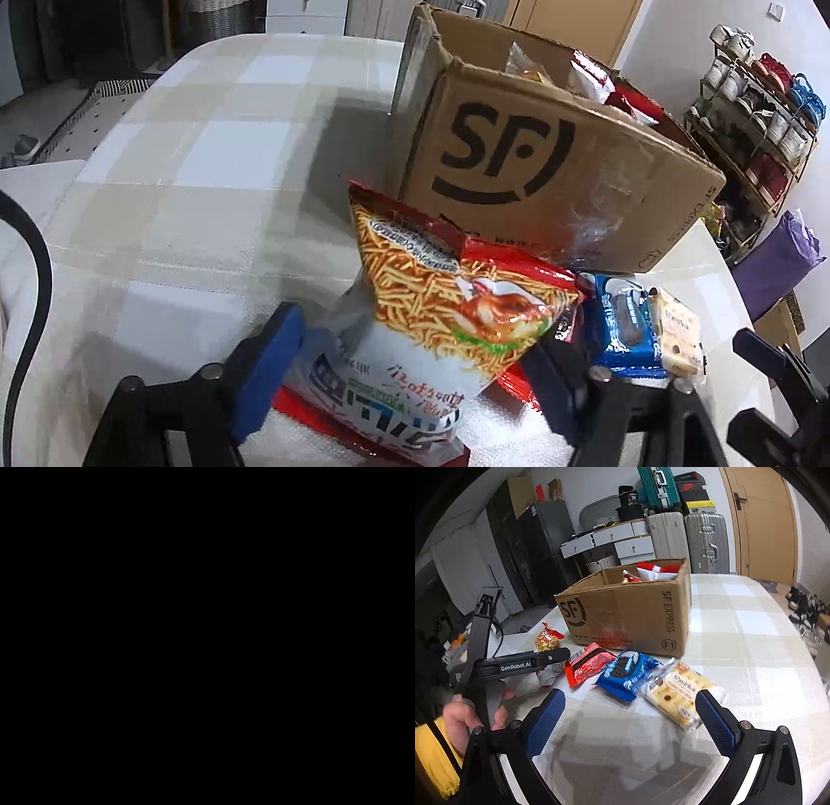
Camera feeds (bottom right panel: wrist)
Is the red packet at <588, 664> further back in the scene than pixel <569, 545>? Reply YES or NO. NO
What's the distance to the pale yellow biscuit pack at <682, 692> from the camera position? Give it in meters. 0.166 meters
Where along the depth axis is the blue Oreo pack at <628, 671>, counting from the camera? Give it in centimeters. 19.5 centimeters
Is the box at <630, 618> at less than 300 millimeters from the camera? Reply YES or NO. YES
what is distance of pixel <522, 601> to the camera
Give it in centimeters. 226.1 centimeters
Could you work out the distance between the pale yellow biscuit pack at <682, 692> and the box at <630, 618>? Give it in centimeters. 10.7 centimeters
